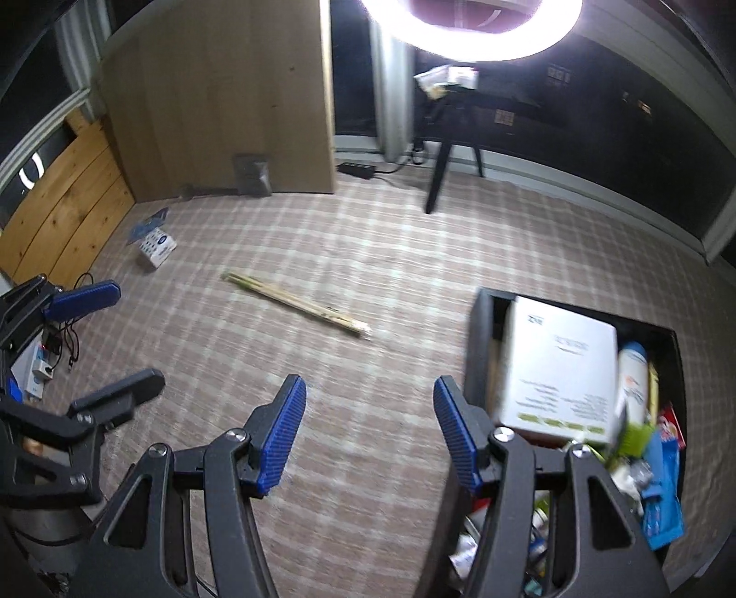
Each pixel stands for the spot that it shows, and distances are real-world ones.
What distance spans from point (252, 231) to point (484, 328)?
339 millimetres

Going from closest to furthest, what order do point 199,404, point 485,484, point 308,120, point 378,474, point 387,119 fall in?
point 485,484
point 378,474
point 199,404
point 308,120
point 387,119

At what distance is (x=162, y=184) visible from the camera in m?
0.45

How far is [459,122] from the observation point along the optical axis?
301 mm

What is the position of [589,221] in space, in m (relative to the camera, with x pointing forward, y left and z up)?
(0.367, -0.383, 0.149)

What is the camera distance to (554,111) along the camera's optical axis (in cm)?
31.9

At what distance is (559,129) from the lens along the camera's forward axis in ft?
1.13

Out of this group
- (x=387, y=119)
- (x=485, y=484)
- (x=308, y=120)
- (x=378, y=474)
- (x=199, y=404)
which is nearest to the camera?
(x=485, y=484)

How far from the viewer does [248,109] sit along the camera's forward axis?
0.32 m

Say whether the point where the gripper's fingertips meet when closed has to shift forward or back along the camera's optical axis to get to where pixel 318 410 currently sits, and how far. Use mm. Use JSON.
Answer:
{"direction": "forward", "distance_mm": 128}

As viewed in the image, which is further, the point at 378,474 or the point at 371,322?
the point at 371,322

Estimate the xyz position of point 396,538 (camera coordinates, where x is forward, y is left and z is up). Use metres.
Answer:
(0.190, -0.025, -0.207)

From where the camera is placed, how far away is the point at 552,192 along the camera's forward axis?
40.0cm

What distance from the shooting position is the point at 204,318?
0.32 metres

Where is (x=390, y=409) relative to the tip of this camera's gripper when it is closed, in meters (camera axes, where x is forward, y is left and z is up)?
(0.124, -0.019, -0.060)

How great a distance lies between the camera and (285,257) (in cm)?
35.5

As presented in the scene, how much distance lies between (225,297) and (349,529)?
300 mm

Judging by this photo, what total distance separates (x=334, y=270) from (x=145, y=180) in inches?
21.00

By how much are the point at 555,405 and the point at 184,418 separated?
368 mm

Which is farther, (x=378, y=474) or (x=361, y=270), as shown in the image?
(x=361, y=270)

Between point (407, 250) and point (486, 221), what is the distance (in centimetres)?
13.3

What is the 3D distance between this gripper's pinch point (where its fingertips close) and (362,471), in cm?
14.8

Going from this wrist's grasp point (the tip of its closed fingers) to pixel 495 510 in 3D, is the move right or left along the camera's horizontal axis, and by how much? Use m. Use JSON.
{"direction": "right", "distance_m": 0.028}

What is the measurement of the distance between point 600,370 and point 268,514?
1.100 feet

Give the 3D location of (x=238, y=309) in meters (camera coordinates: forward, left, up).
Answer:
(0.319, 0.159, -0.004)

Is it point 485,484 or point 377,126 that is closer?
point 485,484

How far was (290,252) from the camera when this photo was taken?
35.8 centimetres
